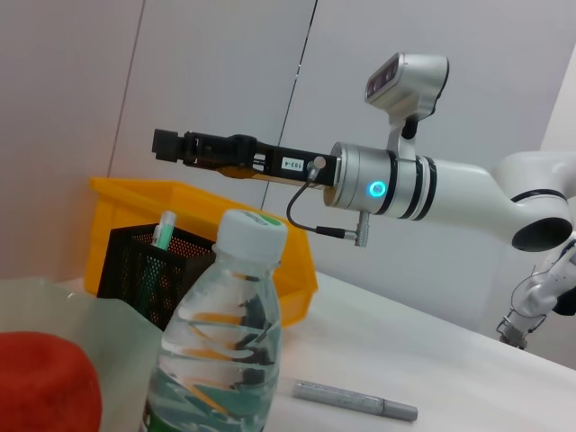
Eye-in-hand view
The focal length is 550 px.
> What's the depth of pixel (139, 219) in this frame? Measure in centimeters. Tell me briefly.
Pixel (139, 219) sits 53.2 centimeters from the camera.
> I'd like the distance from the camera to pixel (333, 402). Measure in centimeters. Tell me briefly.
The z-distance from the camera to pixel (333, 402) is 47.1 centimeters.
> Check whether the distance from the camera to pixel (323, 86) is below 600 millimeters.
no
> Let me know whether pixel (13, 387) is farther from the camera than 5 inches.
yes
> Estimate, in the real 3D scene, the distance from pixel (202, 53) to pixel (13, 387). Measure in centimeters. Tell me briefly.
Going straight from pixel (202, 53) to pixel (13, 387) covers 49.3 centimeters.
